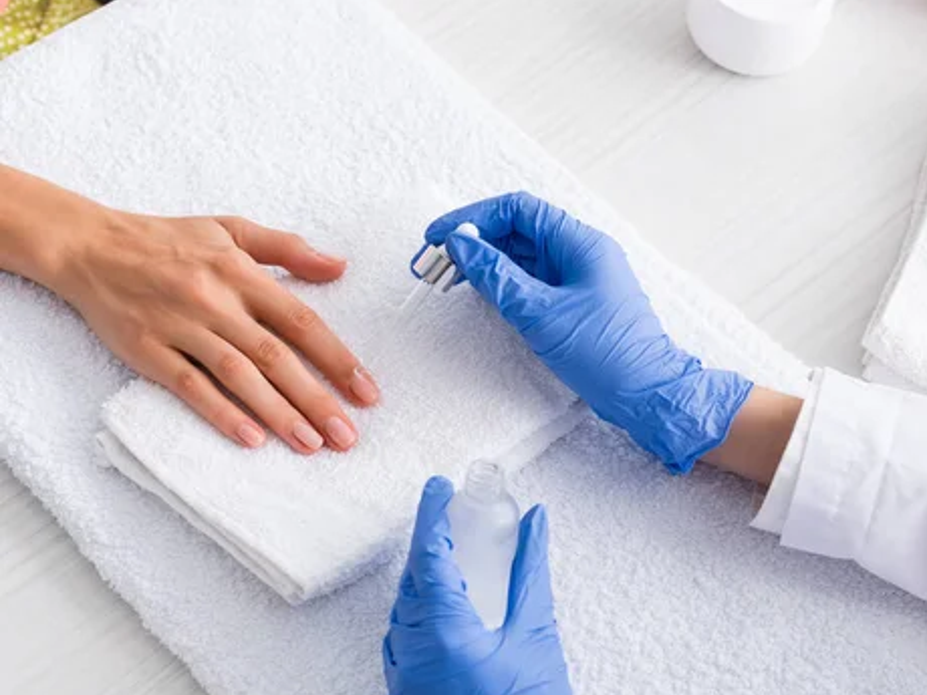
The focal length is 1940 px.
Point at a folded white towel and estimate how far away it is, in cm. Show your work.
Pixel: (404, 434)
Opposite edges: (186, 518), (508, 329)
Size in pixels = √((508 - 186)² + (518 - 329)²) = 373 px
Actual size ≈ 18.9 cm
Distance from the camera = focal length · actual size / size in pixels = 1940 · 18.9 / 373 = 98.3 cm
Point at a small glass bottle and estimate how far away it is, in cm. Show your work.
Pixel: (484, 538)
Opposite edges: (480, 462), (490, 629)
Size in pixels = √((490 - 480)² + (629 - 462)²) = 167 px
Actual size ≈ 8.1 cm
Distance from the camera = focal length · actual size / size in pixels = 1940 · 8.1 / 167 = 94.1 cm
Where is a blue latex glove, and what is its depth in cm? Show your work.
Pixel: (591, 325)
Opposite edges: (462, 208), (716, 446)
Size in pixels = √((716 - 462)² + (446 - 208)²) = 348 px
Actual size ≈ 17.9 cm
Distance from the camera = focal length · actual size / size in pixels = 1940 · 17.9 / 348 = 99.8 cm
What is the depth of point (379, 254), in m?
1.046
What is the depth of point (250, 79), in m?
1.125
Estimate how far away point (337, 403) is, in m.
0.991
